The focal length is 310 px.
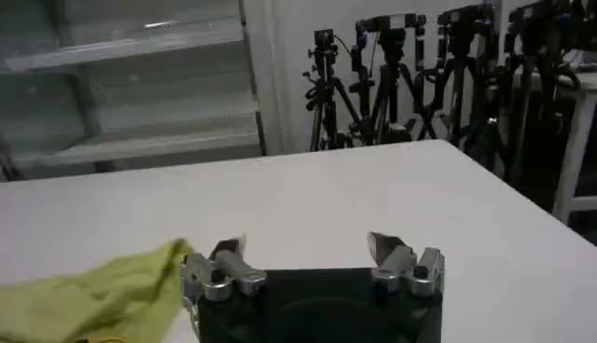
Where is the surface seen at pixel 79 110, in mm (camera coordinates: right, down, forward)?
(-1070, -322, 1471)

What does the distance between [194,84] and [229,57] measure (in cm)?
21.5

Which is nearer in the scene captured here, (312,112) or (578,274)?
(578,274)

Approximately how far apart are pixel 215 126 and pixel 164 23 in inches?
21.30

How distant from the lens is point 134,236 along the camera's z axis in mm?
446

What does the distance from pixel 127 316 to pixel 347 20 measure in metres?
1.571

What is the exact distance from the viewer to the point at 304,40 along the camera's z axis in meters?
1.540

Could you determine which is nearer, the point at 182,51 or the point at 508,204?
the point at 508,204

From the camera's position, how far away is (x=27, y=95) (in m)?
1.206

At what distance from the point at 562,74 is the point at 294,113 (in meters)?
1.106

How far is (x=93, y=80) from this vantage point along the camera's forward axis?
1.465 meters

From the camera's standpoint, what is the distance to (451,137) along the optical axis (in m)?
1.201

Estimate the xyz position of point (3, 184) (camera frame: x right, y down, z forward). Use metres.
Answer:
(-0.720, 0.016, 0.737)

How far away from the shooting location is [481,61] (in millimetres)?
1073

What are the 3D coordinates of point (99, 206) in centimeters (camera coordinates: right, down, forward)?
(-37.1, 5.3, 56.0)

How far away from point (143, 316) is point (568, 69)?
142.4 centimetres

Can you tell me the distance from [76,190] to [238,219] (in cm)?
42.7

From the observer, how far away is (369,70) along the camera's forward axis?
1.439m

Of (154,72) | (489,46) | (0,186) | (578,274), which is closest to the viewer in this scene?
(578,274)

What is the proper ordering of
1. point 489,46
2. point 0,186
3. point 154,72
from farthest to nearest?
1. point 154,72
2. point 489,46
3. point 0,186

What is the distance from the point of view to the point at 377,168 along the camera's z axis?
0.572m

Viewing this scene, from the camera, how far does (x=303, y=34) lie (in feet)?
5.026

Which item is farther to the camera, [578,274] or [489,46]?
[489,46]
